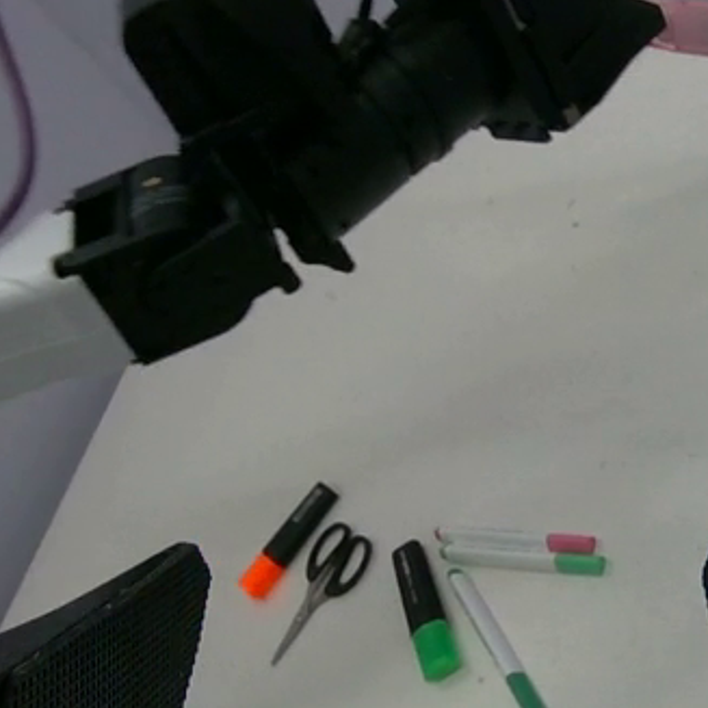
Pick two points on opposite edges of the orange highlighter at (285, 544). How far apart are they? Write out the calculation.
Actual size ≈ 10.3 cm
Opposite edges: (249, 592), (330, 487)
Size in pixels = √((330 − 249)² + (592 − 487)²) = 133 px
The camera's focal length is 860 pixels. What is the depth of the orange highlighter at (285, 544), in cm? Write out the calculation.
Distance = focal length × actual size ÷ size in pixels = 860 × 10.3 ÷ 133 = 66.6 cm
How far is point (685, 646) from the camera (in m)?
0.477
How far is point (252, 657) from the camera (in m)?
0.651
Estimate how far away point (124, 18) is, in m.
0.294
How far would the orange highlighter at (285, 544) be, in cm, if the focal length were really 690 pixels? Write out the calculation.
Distance = focal length × actual size ÷ size in pixels = 690 × 10.3 ÷ 133 = 53.4 cm
